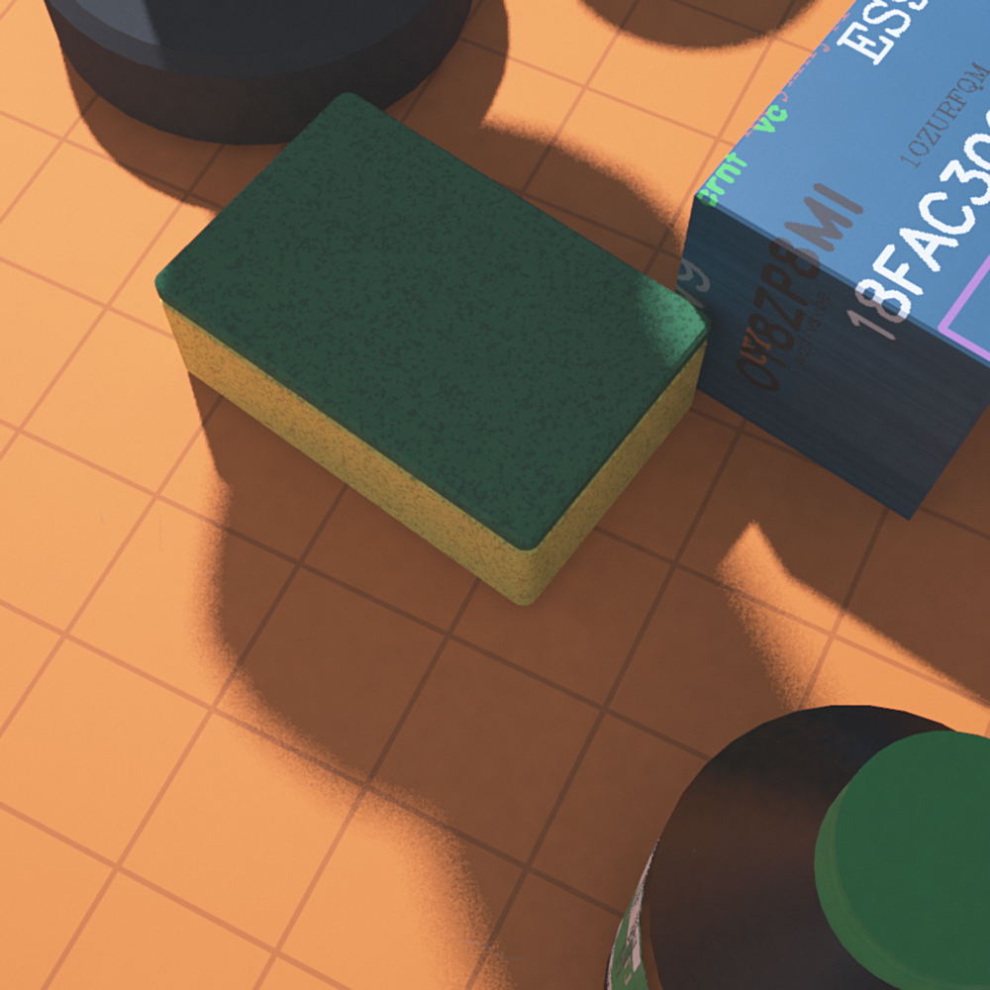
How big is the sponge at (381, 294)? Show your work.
Physical size ≈ 11.6 cm
Endpoints: (239, 193), (635, 475)
Size in pixels = √((635 - 239)² + (475 - 193)²) = 486 px
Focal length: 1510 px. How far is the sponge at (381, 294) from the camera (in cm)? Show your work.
Depth = focal length × physical size / size in pixels = 1510 × 11.6 / 486 = 36.0 cm
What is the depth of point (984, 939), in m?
0.175
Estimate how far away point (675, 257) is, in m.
0.399
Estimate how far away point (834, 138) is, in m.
0.323
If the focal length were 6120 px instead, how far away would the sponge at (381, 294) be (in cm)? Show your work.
Depth = focal length × physical size / size in pixels = 6120 × 11.6 / 486 = 146.1 cm
